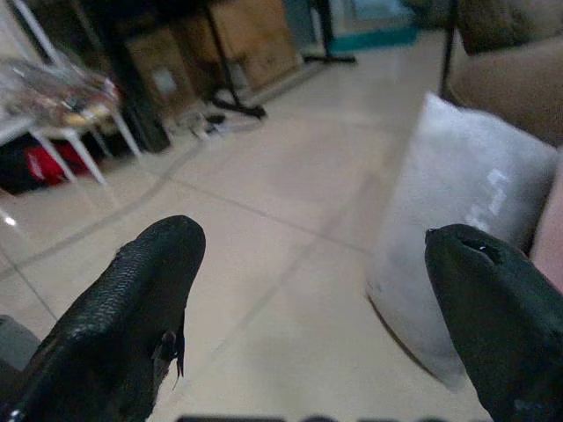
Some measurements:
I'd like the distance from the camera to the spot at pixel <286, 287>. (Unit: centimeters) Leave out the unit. 82.6
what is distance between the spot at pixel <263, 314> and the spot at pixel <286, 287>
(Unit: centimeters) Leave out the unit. 8.2
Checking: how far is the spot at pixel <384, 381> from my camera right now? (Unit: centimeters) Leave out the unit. 62.0
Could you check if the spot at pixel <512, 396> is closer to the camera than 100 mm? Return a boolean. true
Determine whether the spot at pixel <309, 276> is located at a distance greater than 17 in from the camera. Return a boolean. true
